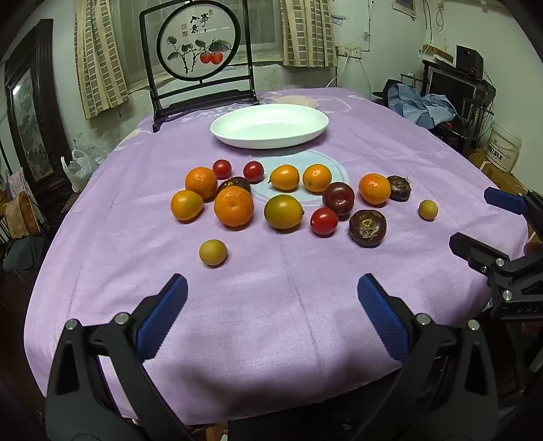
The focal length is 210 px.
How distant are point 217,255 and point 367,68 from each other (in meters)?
1.64

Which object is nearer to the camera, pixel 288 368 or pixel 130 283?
pixel 288 368

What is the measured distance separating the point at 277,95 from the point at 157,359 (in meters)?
0.82

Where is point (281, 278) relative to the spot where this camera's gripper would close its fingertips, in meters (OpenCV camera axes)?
(0.009, 0.022, 0.051)

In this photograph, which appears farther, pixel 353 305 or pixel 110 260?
pixel 110 260

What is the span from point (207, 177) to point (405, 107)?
1.27m

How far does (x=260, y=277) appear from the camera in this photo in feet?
0.60

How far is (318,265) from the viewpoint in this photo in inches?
7.45

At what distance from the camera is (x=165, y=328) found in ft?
0.25

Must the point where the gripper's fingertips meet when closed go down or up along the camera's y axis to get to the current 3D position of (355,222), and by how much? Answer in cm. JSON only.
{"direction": "up", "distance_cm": 2.7}

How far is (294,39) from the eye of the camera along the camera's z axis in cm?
81.3

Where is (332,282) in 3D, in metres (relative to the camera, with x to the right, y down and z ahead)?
(0.054, 0.059, 0.172)

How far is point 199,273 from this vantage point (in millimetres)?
192

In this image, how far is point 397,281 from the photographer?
0.16 m

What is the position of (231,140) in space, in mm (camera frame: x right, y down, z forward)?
(-72, -133, 353)

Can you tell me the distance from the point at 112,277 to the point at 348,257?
26.3 cm

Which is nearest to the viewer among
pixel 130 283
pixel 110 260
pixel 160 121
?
pixel 130 283

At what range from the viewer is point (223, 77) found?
106.7 cm

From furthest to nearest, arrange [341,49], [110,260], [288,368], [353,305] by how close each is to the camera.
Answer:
[341,49] → [110,260] → [353,305] → [288,368]

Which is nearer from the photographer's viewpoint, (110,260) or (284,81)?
(110,260)

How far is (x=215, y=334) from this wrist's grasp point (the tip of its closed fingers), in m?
0.07

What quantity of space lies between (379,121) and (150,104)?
130.0 centimetres

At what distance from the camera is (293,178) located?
26.8cm

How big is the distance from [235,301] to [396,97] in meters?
1.45

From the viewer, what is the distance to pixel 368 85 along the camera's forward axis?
1.22m

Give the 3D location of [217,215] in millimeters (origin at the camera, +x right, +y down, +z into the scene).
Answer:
(-60, 0, 226)

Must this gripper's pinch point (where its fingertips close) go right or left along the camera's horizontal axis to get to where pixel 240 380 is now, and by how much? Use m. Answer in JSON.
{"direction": "left", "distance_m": 0.022}
